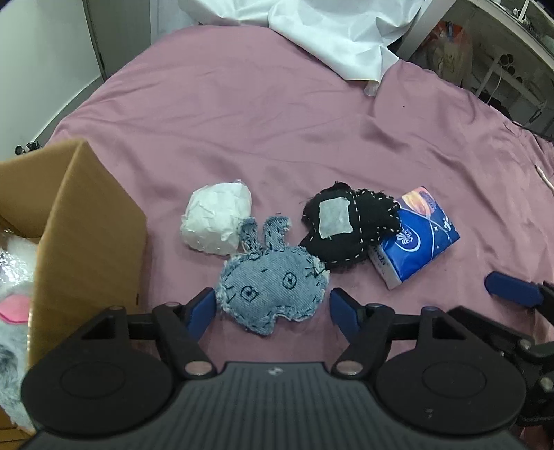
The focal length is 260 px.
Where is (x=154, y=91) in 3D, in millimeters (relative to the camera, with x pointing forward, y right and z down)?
(258, -147, -171)

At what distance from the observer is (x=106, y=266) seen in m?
0.105

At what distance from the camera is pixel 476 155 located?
0.773ft

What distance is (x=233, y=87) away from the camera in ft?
0.863

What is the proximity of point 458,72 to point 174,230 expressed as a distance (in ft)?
2.915

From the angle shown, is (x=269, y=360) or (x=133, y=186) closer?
(x=269, y=360)

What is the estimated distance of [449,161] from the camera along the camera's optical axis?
0.226 m

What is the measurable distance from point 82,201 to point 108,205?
0.021m

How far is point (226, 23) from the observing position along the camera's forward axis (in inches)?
14.42

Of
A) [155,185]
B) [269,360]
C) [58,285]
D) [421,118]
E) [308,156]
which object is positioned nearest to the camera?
[58,285]

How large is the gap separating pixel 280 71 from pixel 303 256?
259 mm

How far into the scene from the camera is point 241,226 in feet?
0.504

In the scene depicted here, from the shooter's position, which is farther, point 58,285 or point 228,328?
point 228,328

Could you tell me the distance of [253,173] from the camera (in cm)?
19.3

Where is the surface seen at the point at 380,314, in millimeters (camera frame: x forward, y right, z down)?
(91, 42, 33)

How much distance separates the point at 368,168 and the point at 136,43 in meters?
1.315

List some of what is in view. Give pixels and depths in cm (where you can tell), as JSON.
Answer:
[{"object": "grey-white plush", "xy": [13, 305]}, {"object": "white crumpled ball", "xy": [216, 221], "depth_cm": 14.9}, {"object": "pink sheet", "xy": [277, 114], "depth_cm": 24.1}, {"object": "denim bunny toy", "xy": [273, 290], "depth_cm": 14.3}, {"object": "open cardboard box", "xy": [90, 235], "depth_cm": 9.4}, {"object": "black stitched toy", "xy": [346, 228], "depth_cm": 15.0}]

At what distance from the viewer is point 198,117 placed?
23.2cm
